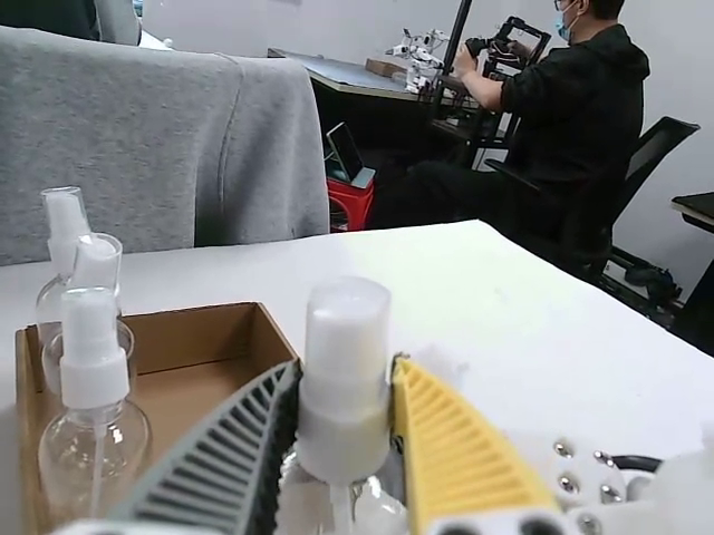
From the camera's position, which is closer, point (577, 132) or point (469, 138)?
point (577, 132)

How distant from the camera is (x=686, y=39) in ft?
7.205

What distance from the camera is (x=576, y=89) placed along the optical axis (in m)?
1.336

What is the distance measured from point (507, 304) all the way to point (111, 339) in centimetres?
49.8

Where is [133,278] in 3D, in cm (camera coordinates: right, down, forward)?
(-22.2, 0.8, 49.8)

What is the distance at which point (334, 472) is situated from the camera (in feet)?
0.409

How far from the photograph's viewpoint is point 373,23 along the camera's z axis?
2.712 m

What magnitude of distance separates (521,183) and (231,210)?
1.096m

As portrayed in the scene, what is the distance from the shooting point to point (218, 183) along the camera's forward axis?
1.800 ft

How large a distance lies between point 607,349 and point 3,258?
0.624 metres

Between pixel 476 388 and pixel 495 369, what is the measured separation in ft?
0.132

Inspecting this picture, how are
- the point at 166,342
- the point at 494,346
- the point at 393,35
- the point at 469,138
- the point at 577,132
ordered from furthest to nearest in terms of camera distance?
the point at 393,35, the point at 469,138, the point at 577,132, the point at 494,346, the point at 166,342

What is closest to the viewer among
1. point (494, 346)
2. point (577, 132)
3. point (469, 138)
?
point (494, 346)

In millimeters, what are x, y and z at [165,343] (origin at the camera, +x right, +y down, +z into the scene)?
(-144, 55, 378)

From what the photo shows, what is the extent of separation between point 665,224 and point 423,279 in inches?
85.03

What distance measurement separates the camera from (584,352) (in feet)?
1.839

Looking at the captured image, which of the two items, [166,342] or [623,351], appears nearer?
[166,342]

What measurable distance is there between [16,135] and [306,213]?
304 millimetres

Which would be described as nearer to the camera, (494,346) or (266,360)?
(266,360)

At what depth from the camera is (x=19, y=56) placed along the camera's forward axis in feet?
1.247

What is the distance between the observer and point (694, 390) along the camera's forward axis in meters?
0.553

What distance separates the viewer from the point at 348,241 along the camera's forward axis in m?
0.678

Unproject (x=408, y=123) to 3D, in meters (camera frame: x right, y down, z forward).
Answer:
(0.234, -0.674, 2.308)
